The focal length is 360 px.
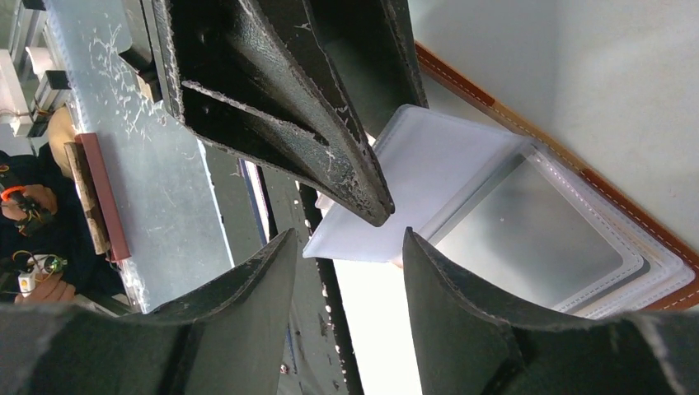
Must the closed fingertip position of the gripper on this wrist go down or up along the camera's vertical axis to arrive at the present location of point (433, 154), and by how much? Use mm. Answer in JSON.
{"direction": "up", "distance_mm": 33}

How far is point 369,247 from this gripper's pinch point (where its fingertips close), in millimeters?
28

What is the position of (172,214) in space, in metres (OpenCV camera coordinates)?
(-0.210, 0.019, 0.413)

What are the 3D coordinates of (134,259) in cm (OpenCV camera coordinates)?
(-34.6, 9.9, 56.1)

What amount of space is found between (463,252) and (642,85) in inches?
3.67

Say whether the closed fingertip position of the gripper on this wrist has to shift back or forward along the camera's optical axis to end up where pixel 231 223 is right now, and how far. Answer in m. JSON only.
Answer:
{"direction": "forward", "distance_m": 0.175}

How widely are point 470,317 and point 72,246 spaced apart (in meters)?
1.017

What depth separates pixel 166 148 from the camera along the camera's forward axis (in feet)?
1.243

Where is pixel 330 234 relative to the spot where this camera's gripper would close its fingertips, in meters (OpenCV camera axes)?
(-0.009, 0.000, 0.011)

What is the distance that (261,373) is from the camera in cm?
9.6

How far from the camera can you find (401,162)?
130mm

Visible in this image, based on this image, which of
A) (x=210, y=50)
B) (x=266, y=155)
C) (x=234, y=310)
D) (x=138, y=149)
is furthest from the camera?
(x=138, y=149)

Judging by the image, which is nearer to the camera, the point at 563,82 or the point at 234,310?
the point at 234,310

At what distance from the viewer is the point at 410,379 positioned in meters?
0.231

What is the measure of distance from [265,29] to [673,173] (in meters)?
0.141

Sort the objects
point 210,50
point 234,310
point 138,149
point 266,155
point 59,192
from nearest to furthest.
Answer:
1. point 234,310
2. point 210,50
3. point 266,155
4. point 138,149
5. point 59,192

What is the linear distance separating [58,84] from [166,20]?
63.6 centimetres

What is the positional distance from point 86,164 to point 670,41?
64.3 centimetres

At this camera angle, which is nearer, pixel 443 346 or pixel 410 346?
pixel 443 346

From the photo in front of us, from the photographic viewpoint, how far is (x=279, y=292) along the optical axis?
0.116m

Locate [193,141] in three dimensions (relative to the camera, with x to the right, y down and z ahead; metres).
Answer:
(-0.150, -0.054, 0.334)

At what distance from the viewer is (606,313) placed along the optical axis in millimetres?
132

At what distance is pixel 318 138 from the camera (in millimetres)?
116

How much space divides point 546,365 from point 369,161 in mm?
78

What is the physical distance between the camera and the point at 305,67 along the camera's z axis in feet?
0.312

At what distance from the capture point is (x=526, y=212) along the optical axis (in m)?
0.142

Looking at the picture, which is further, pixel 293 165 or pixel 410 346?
pixel 410 346
